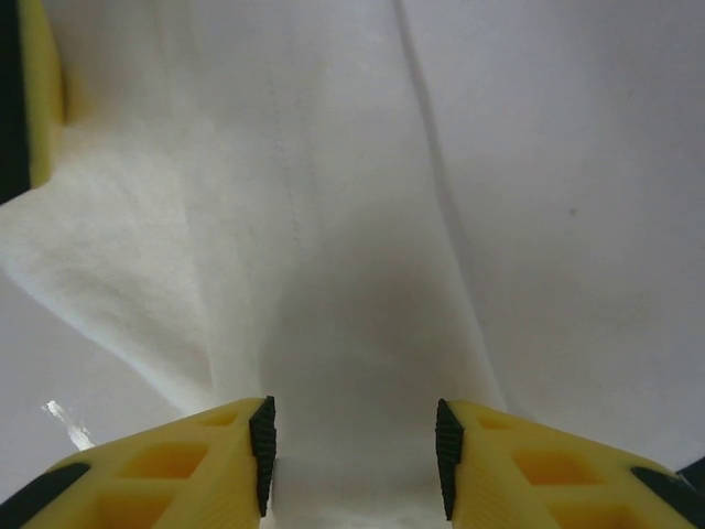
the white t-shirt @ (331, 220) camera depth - 110 mm.
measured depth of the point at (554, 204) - 102 mm.
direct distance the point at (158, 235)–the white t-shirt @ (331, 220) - 47 mm.
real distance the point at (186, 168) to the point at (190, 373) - 56 mm.
